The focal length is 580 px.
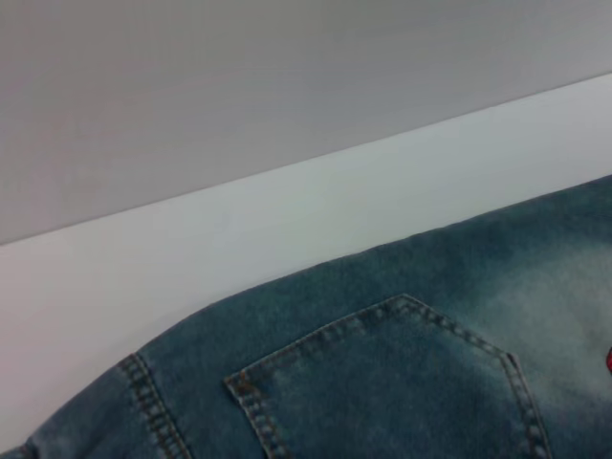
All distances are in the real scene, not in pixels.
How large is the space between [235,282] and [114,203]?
9.6 centimetres

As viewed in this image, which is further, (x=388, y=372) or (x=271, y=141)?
(x=271, y=141)

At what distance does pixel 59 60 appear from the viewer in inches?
11.35

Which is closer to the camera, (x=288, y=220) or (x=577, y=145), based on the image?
(x=288, y=220)

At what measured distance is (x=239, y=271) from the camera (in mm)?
334

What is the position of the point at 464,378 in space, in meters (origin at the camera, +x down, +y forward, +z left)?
(0.070, 0.280, -0.079)

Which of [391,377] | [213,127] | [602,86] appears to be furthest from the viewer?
[602,86]

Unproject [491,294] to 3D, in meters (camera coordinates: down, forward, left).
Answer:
(0.034, 0.317, -0.103)

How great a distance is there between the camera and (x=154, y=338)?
0.278 meters

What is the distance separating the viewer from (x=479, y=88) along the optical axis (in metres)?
0.438

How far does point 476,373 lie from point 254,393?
0.107 meters

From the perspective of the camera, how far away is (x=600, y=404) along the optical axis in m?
0.277

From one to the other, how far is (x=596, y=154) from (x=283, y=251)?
240 millimetres

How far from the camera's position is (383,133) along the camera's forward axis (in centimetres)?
42.5

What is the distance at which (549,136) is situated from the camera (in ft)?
1.419

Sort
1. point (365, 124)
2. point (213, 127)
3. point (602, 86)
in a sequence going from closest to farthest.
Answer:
point (213, 127) → point (365, 124) → point (602, 86)

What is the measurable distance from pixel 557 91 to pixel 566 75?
1.4 centimetres

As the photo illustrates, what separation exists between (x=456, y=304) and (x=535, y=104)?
0.229 m

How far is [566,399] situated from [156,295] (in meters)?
0.213

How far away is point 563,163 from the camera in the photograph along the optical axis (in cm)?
40.8

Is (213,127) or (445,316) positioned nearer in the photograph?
(445,316)

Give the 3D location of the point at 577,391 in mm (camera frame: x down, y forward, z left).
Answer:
(77, 280, -132)

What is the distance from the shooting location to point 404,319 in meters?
0.303
